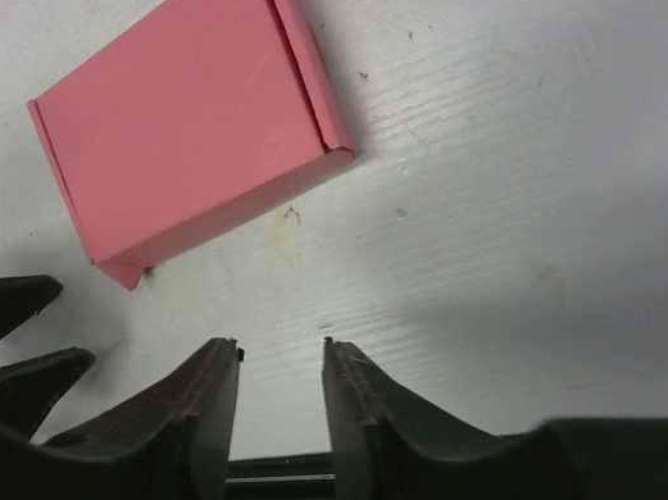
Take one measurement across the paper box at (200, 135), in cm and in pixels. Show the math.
Physical size ~ 8.6 cm
Endpoints: (136, 24), (247, 218)
Apparent size = sqrt((247 - 136)**2 + (218 - 24)**2) = 224 px
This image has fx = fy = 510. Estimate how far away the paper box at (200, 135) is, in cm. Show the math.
Distance from the camera = focal length * physical size / apparent size = 510 * 8.6 / 224 = 19.6 cm
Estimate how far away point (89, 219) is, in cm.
21.9
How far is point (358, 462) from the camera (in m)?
0.09
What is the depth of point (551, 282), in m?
0.17
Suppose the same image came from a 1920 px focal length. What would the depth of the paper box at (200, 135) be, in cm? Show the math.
Distance from the camera = focal length * physical size / apparent size = 1920 * 8.6 / 224 = 73.7 cm
